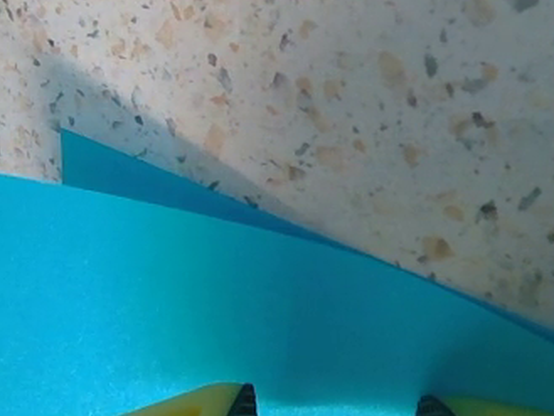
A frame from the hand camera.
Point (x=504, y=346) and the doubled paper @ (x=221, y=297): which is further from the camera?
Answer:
The doubled paper @ (x=221, y=297)
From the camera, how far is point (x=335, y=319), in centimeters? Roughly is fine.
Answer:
9 cm
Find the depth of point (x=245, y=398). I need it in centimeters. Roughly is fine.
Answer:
9 cm
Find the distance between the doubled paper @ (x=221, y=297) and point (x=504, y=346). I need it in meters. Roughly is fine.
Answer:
0.05 m
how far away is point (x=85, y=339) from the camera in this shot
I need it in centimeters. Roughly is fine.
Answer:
13 cm
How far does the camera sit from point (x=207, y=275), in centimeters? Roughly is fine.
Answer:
11 cm
